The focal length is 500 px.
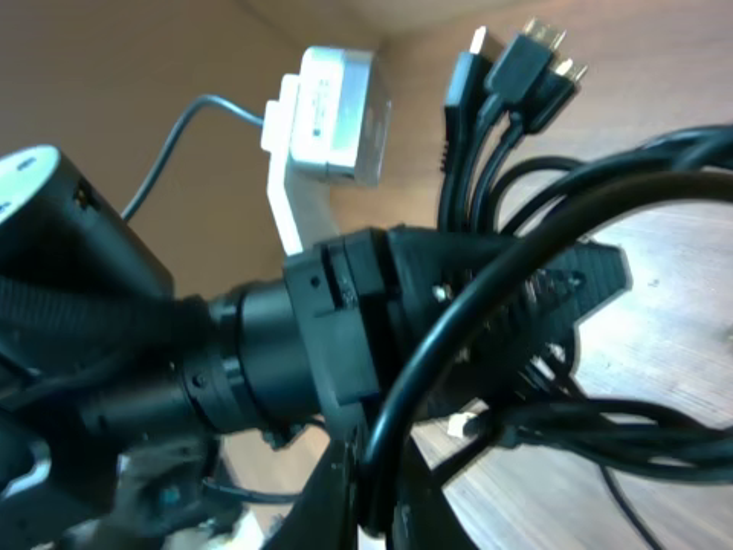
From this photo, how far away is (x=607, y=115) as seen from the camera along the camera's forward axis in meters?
0.477

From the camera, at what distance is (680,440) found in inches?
5.57

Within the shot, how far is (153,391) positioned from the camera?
0.586 feet

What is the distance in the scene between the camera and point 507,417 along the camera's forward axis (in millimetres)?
166

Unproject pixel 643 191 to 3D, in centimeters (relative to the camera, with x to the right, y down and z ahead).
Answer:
(4.9, -1.5, 8.6)

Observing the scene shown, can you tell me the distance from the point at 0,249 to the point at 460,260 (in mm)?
133

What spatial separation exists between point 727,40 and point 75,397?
0.527 m

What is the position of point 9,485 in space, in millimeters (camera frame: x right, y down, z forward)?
(-126, 74, 176)

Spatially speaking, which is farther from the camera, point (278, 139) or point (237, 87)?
point (237, 87)

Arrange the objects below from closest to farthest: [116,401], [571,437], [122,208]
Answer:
[571,437]
[116,401]
[122,208]

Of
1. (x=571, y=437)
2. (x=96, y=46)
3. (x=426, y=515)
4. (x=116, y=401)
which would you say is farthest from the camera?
(x=96, y=46)

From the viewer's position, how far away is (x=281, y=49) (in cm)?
85.8

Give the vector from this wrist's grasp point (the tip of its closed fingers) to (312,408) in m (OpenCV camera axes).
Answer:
(-0.020, 0.012, 0.077)

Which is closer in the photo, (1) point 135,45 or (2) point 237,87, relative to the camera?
(1) point 135,45

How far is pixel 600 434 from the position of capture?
154mm

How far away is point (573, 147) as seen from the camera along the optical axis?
494mm

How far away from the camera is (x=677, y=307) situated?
0.364 m

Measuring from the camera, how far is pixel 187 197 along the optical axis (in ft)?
2.804

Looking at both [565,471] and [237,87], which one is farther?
[237,87]

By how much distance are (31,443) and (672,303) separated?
1.316ft

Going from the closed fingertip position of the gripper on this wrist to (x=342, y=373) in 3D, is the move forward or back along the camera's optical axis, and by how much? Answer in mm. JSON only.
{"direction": "forward", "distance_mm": 48}

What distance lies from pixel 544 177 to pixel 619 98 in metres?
0.100

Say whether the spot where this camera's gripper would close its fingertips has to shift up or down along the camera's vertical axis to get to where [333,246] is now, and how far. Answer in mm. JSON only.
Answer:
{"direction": "up", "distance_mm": 43}

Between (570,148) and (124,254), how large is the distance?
1.491 feet

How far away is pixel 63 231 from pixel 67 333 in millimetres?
32

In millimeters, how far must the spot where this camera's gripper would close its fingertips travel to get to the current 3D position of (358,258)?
65

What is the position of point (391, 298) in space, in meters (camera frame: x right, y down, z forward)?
(0.008, 0.008, 0.158)
